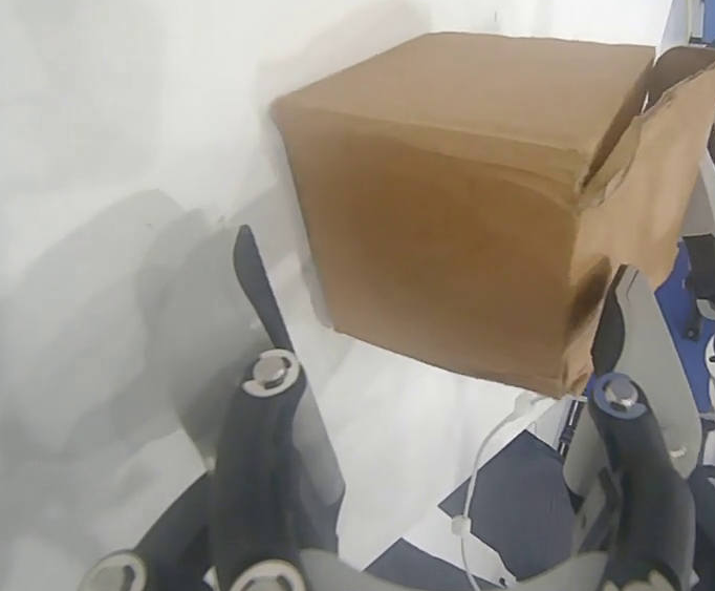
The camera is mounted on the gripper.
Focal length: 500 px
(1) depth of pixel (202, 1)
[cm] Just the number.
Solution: 11.1
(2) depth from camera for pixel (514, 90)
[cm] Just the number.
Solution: 12.1
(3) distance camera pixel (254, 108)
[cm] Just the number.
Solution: 13.0
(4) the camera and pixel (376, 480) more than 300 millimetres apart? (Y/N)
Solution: N
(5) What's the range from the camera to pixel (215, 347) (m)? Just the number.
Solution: 0.101
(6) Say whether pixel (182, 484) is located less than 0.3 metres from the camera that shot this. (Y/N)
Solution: Y
